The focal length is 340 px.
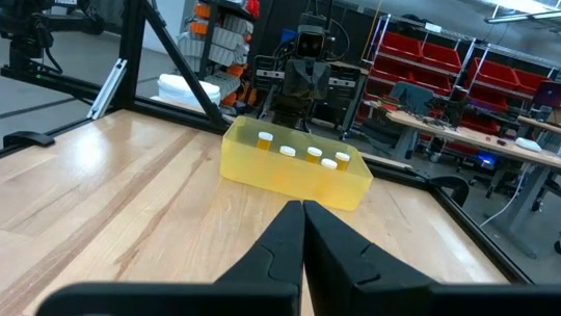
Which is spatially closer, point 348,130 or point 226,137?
point 226,137

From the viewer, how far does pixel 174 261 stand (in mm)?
340

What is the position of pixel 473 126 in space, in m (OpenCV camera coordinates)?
(2.000, -0.331, 3.545)

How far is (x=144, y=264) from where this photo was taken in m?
0.32

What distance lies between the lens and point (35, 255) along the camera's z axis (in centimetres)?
29.4

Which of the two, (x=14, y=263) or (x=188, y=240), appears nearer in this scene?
(x=14, y=263)

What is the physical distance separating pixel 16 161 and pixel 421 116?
2928mm

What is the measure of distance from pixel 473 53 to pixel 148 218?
13.863ft

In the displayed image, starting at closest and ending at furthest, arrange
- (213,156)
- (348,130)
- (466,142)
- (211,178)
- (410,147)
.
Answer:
(211,178)
(213,156)
(466,142)
(410,147)
(348,130)

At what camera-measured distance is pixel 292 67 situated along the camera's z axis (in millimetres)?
552

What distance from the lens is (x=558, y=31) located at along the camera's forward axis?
4448 mm

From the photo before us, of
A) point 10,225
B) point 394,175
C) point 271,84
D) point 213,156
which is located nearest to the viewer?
point 10,225

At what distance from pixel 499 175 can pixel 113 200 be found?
4036mm

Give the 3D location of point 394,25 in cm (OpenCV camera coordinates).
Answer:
(133.6, -156.3, 397.6)

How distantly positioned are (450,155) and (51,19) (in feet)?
12.56

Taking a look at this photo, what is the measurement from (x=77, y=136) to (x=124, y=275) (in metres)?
0.34

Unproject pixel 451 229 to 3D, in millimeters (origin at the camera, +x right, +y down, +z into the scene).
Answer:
(307, 128, 615)

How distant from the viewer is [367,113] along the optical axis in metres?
3.63

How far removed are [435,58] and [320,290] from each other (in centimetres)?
409.6

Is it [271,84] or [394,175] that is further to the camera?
[394,175]

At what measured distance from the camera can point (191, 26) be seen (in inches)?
100.26

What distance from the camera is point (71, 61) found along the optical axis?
3.32 m

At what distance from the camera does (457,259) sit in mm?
515
